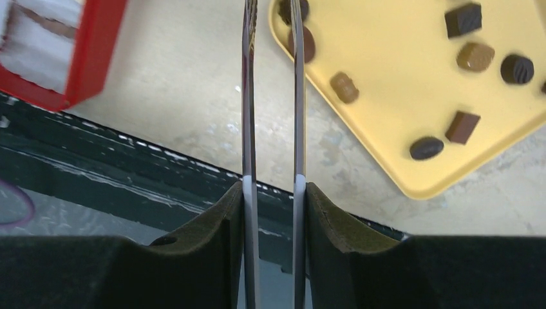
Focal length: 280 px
- For 'the gripper does not have the brown block at (465, 121) on its ___ side' to be inaccurate in the camera view, which word goes in the blank, right or left?
- right
- Which way does the yellow tray at (382, 41) travel if it's shoved outward, away from the photo's middle, left or right?
- right
